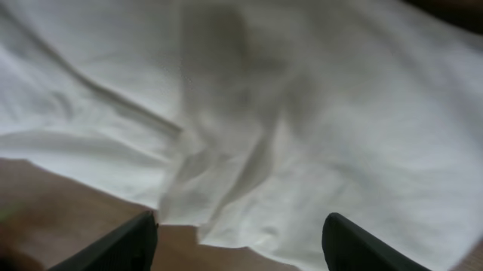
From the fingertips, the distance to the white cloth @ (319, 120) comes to 0.08 meters.
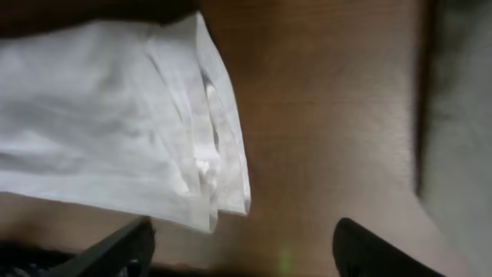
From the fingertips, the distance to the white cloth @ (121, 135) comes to 0.13 meters.
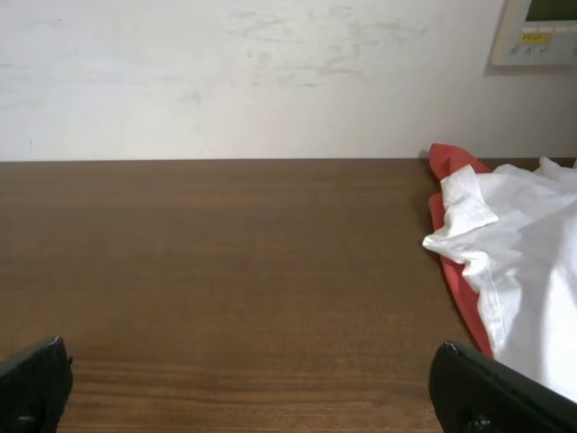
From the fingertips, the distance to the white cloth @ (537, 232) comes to 0.36 meters.
